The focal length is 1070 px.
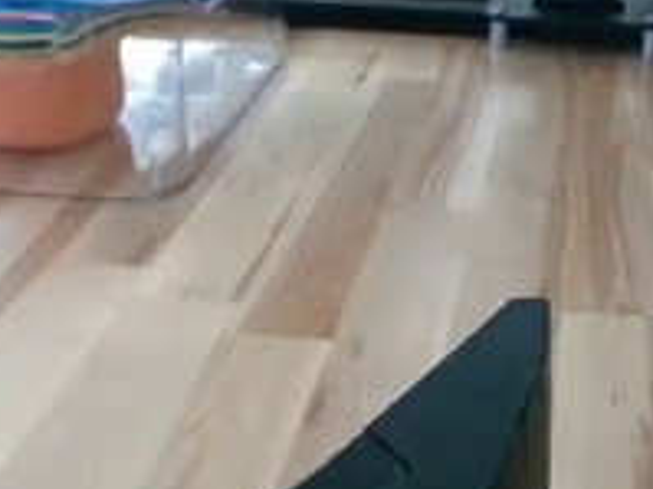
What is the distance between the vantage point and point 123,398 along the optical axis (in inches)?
16.06

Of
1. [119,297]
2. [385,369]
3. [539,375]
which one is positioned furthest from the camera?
[119,297]

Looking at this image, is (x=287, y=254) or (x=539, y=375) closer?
(x=539, y=375)

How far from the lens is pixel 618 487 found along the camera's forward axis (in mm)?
344

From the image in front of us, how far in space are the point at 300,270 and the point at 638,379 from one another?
0.519ft

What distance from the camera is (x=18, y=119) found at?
1.774 ft

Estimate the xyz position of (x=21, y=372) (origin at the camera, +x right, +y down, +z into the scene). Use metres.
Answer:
(-0.108, 0.046, 0.427)

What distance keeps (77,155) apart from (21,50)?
0.062 meters

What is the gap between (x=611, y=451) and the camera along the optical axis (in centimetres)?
36.0

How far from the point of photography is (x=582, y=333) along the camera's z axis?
1.387 feet

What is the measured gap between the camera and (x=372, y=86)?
2.188ft

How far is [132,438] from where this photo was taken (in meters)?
0.389

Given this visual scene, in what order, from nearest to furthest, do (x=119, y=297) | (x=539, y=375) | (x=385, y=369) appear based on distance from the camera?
(x=539, y=375), (x=385, y=369), (x=119, y=297)

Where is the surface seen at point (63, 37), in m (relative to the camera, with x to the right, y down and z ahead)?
(-0.114, -0.094, 0.506)

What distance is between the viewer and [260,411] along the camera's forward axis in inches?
15.57

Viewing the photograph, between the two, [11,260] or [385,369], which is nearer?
[385,369]

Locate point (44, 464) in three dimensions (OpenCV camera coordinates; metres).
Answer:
(-0.089, 0.071, 0.381)

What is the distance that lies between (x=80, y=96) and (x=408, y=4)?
0.301 meters

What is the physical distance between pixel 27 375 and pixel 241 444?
0.093 meters

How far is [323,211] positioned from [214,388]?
139mm

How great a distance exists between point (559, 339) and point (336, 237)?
5.03 inches

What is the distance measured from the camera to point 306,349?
42.6 cm
